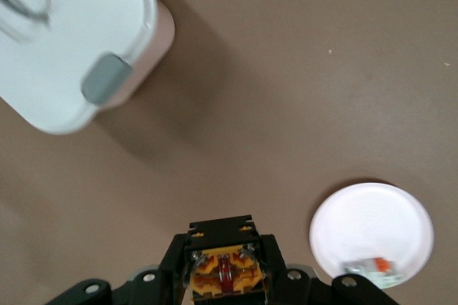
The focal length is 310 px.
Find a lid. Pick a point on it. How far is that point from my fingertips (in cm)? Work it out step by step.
Where the fingertips would meet: at (225, 249), depth ≈ 16.4 cm
Lid: at (372, 229), depth ≈ 49.7 cm
Forward = object depth − fingertip depth = 49.7 − 16.4 = 33.3 cm
Right of the fingertips ≈ 21.9 cm
Down from the fingertips ≈ 9.0 cm
Total distance = √(forward² + right² + down²) = √(33.3² + 21.9² + 9.0²) = 40.9 cm
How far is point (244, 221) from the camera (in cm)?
15.8
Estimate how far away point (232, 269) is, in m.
0.13
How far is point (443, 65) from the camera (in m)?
0.44
